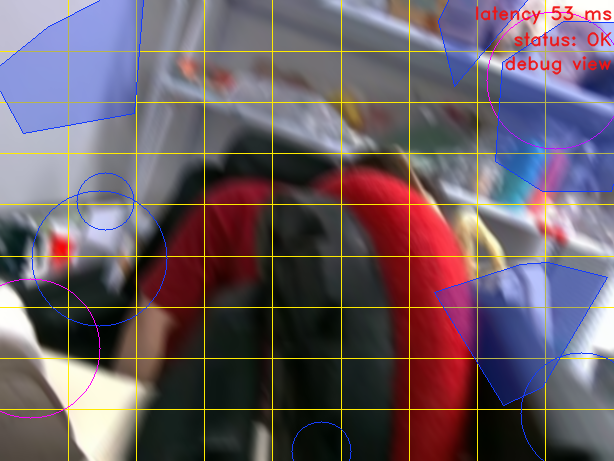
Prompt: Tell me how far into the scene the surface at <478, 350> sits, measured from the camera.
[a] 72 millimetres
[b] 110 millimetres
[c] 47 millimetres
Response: a

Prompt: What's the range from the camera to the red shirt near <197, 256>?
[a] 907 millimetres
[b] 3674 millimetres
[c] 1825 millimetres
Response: a

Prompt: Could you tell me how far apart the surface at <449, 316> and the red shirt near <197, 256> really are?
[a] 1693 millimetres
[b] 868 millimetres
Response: b

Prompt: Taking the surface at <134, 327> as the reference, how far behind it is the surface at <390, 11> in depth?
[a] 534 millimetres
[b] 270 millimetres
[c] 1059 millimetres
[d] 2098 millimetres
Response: a

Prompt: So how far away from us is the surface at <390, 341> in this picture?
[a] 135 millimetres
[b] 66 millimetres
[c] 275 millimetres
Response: b

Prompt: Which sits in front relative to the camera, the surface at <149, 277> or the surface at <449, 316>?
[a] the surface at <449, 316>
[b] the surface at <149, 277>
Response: a

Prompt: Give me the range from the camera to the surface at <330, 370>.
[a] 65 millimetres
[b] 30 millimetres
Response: a

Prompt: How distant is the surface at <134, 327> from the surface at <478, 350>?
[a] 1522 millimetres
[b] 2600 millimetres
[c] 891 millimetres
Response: c

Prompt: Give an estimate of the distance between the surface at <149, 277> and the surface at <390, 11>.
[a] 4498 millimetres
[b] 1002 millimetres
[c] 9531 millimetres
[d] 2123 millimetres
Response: b

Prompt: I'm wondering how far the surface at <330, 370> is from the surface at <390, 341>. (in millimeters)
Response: 9 millimetres.

